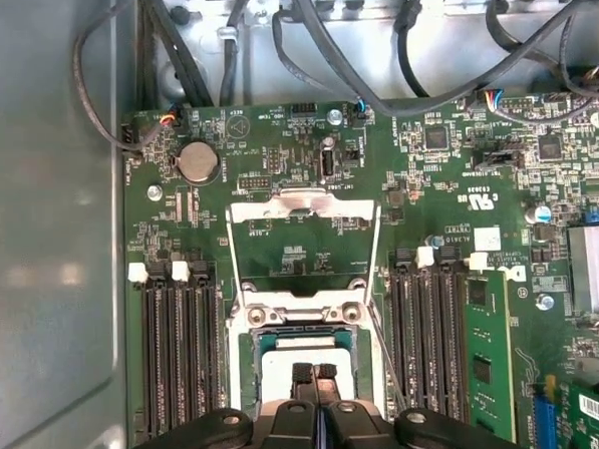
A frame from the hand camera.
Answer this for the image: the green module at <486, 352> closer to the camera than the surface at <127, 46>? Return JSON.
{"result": true}
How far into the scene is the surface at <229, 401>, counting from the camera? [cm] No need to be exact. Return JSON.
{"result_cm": 20}
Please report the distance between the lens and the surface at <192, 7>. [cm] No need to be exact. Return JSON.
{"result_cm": 22}
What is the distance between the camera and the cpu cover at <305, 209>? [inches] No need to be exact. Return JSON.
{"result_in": 8}
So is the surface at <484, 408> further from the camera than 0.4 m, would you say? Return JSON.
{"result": false}
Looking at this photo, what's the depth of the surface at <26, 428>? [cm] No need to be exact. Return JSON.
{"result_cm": 13}
